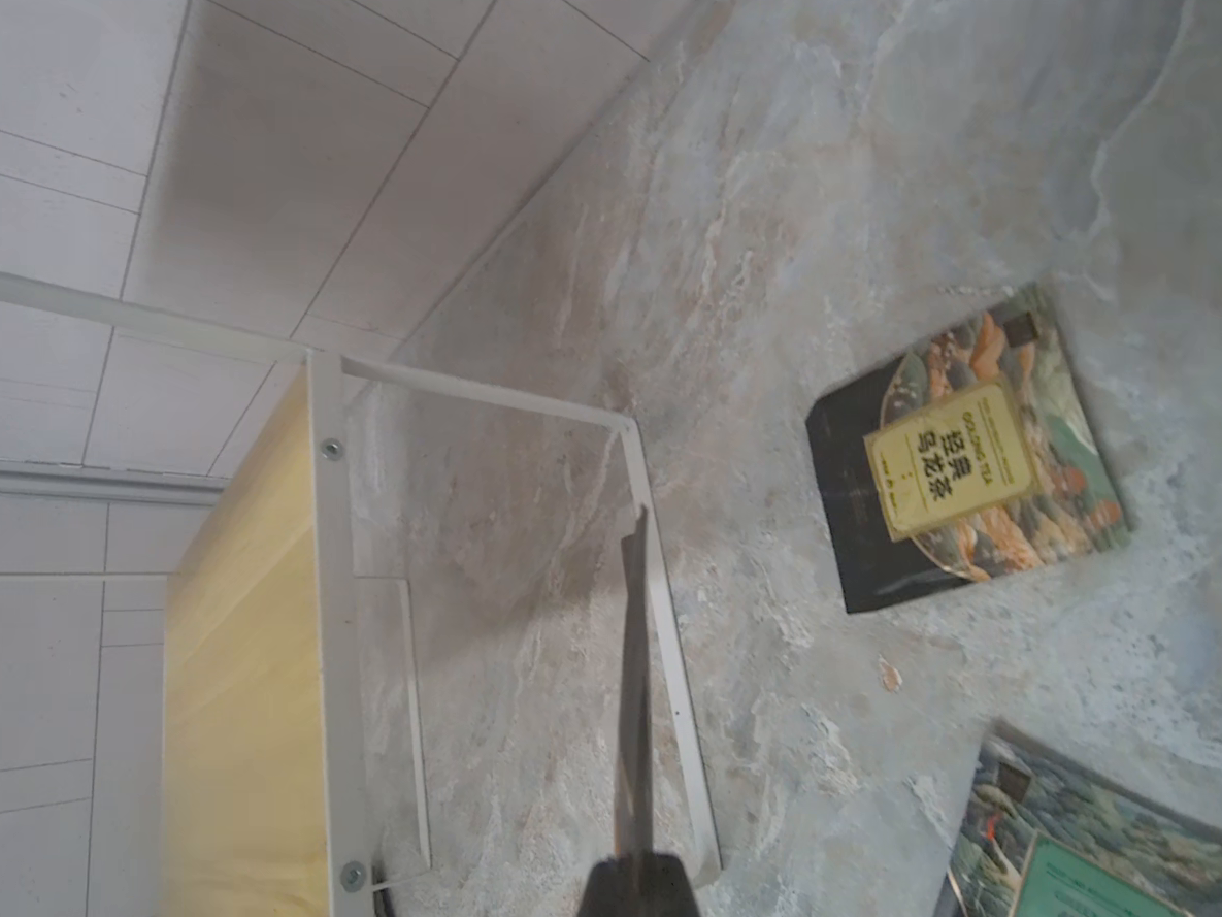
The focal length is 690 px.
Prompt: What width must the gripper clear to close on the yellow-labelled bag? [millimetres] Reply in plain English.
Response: Roughly 91 millimeters.

